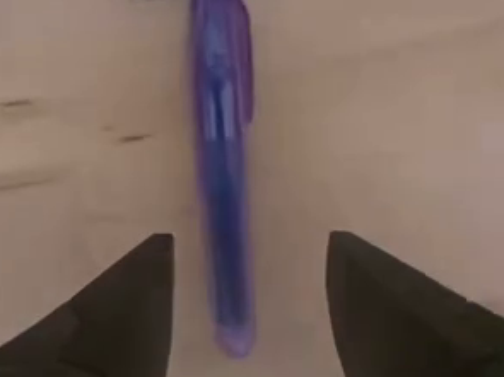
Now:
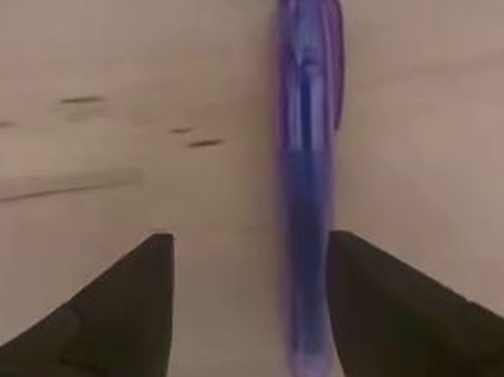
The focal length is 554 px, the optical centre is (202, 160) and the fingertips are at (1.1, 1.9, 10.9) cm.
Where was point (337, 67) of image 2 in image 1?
[245, 68]
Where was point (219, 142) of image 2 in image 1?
[146, 137]
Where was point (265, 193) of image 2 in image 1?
[191, 181]
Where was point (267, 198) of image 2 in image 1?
[193, 186]
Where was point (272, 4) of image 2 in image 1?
[186, 10]
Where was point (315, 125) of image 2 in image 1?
[227, 123]
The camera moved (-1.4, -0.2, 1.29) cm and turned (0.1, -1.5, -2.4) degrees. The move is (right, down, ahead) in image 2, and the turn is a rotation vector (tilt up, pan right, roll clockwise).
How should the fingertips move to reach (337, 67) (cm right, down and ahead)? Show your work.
In image 1: (245, 68)
Lens distortion: small
Corrected for the turn = (245, 68) rotated by (-0.1, 1.5, 2.4) degrees = (263, 71)
Shift in x = 263 - 337 = -74 px
Pixels from centre = 263 - 202 = 61 px
Depth = (focal length * move right - pixels from centre * move ahead) / shift = (554 * (-1.4) - 61 * 1.29) / (-74) = (-775.6 - 78.69) / (-74) = -854.29 / (-74) = 11.5 cm
Right of the camera = (x - centre x) * depth / focal length = (337 - 202) * 11.5 / 554 = 2.8 cm
Down from the camera = (y - centre y) * depth / focal length = (67 - 160) * 11.5 / 554 = -1.9 cm
Offset = (right, down, depth) - fingertips = (2.8, -1.9, 11.5) - (1.1, 1.9, 10.9) = (1.7, -3.8, 0.6) cm
Would closing now pinch that exact spot? no
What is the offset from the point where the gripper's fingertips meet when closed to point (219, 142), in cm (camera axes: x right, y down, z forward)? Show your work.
In image 1: (146, 137)
Lens distortion: small
Corrected for the turn = (146, 137) rotated by (-0.1, 1.5, 2.4) degrees = (162, 136)
Shift in x = 162 - 219 = -57 px
Pixels from centre = 162 - 202 = -40 px
Depth = (focal length * move right - pixels from centre * move ahead) / shift = (554 * (-1.4) - (-40) * 1.29) / (-57) = (-775.6 - (-51.6)) / (-57) = -724 / (-57) = 12.7 cm
Right of the camera = (x - centre x) * depth / focal length = (219 - 202) * 12.7 / 554 = 0.4 cm
Down from the camera = (y - centre y) * depth / focal length = (142 - 160) * 12.7 / 554 = -0.4 cm
Offset = (right, down, depth) - fingertips = (0.4, -0.4, 12.7) - (1.1, 1.9, 10.9) = (-0.7, -2.3, 1.8) cm
Would closing now pinch that exact spot? no
